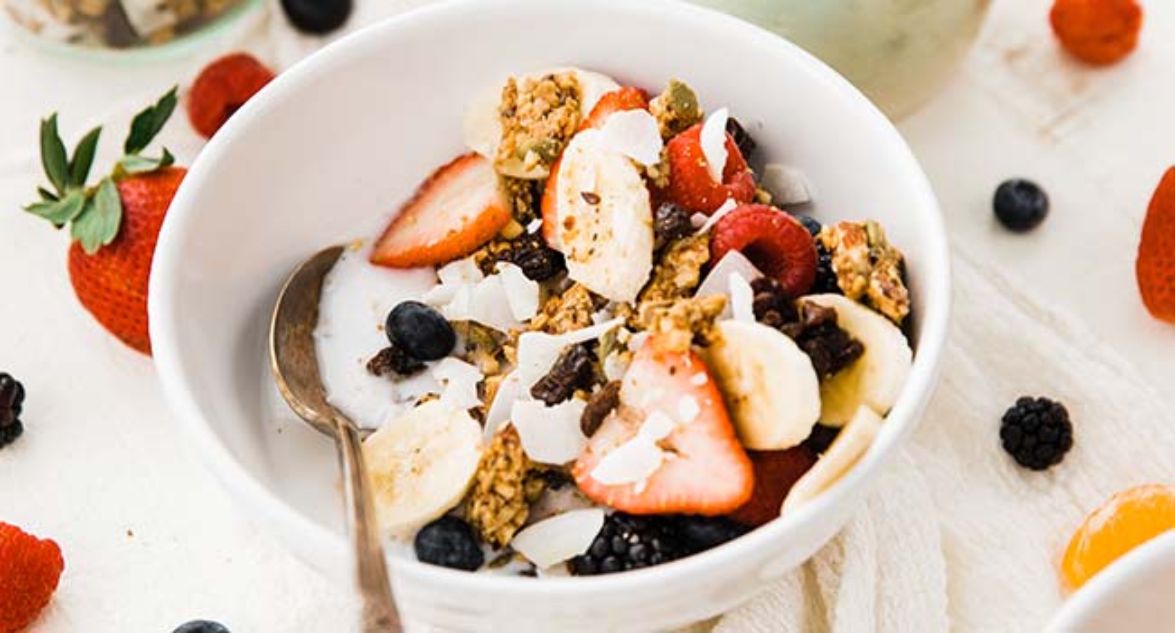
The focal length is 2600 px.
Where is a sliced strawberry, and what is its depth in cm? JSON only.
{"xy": [686, 447], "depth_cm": 48.0}
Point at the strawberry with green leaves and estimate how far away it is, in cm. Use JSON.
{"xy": [111, 217], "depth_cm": 57.2}
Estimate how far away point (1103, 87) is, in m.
0.63
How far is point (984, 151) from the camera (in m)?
0.61
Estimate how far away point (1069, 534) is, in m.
0.54
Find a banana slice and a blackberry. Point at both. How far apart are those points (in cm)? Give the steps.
Banana slice: pixel (602, 219), depth ~ 51.5 cm
Blackberry: pixel (629, 545), depth ~ 47.8 cm
Gap in the image plane ~ 6.1 cm
Depth gap = 51.5 - 47.8 = 3.7 cm
Distance = sqrt(gap in the image plane**2 + depth gap**2) = sqrt(6.1**2 + 3.7**2) = 7.1 cm
